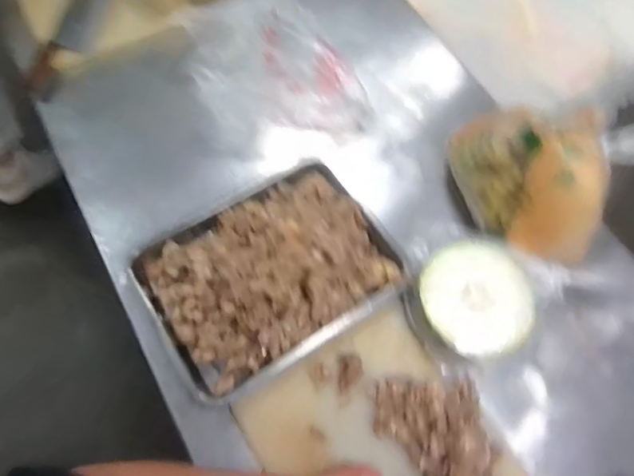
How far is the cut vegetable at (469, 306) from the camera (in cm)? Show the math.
Endpoints: (403, 298), (535, 299)
Physical span ≈ 19.7 cm
Span in pixels = sqrt((535 - 403)^2 + (299 - 298)^2) = 132 px
Focal length ≈ 500 px
Distance from the camera = focal length * physical span / span in pixels = 500 * 19.7 / 132 = 74.6 cm
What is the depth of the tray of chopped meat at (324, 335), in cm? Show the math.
Endpoints: (160, 342), (376, 217)
Physical span ≈ 39.4 cm
Span in pixels = sqrt((376 - 160)^2 + (342 - 217)^2) = 250 px
Distance from the camera = focal length * physical span / span in pixels = 500 * 39.4 / 250 = 78.8 cm
